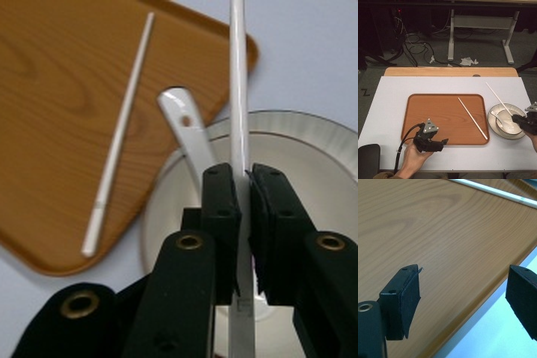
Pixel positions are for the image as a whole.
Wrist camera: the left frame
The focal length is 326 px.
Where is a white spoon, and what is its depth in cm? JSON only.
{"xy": [188, 135], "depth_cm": 16.8}
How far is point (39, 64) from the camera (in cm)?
29.7
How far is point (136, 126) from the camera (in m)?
0.27
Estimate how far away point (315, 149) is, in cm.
17.3
